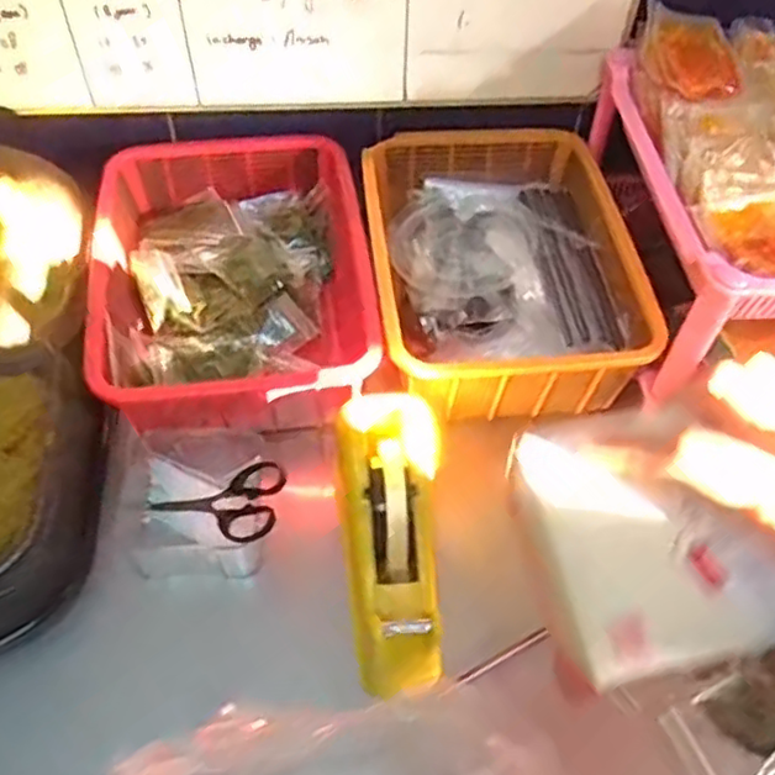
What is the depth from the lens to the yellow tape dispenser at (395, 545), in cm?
52.9
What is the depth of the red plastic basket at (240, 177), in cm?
69.8
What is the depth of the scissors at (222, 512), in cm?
58.0
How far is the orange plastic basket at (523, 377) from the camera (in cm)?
71.3
